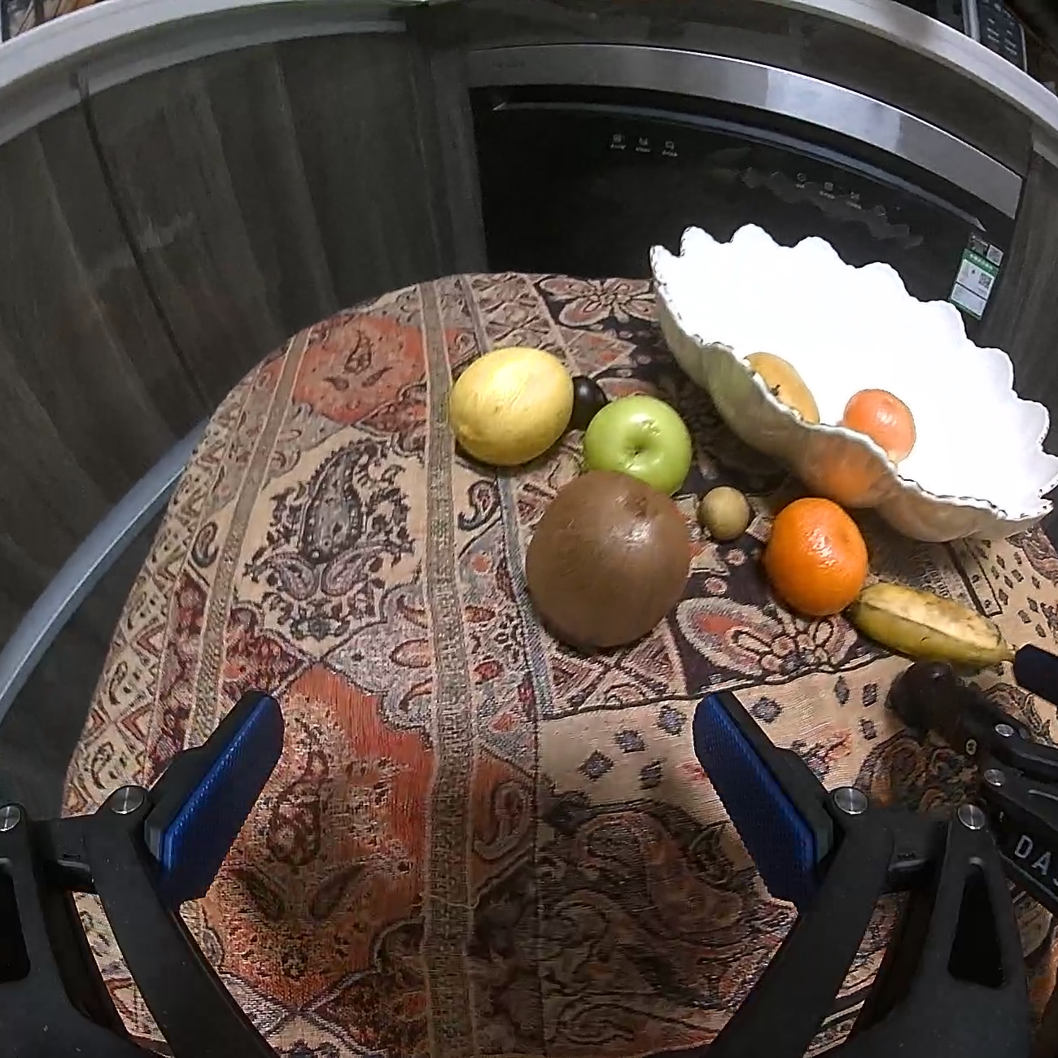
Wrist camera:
If the two objects switched spots, which would shift left in the camera's view, the banana or the green apple?
The banana.
Would cropping away the right half of this picture keep the banana in view?
No.
With y measured upward from the image's bottom edge, is the y of the banana greater than the y of the yellow fruit at column 509, row 405?
No.
